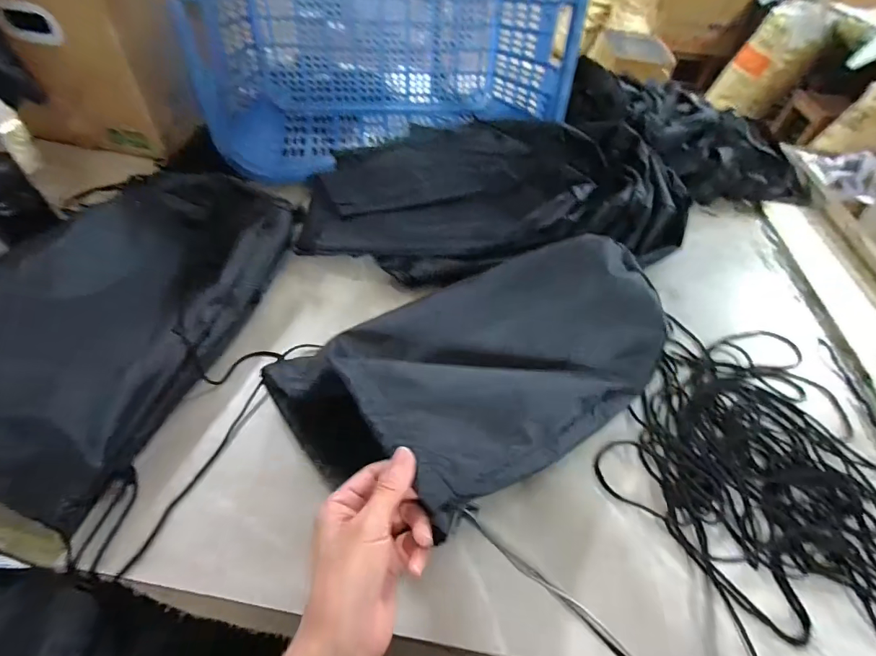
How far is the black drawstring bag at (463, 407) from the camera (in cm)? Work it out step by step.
Edge pixels: (310, 460), (660, 302)
Physical size ~ 39.5 cm
Size in pixels = sqrt((660 - 310)**2 + (460 - 302)**2) = 384 px
Focal length ~ 420 px
Distance = focal length * physical size / size in pixels = 420 * 39.5 / 384 = 43.2 cm
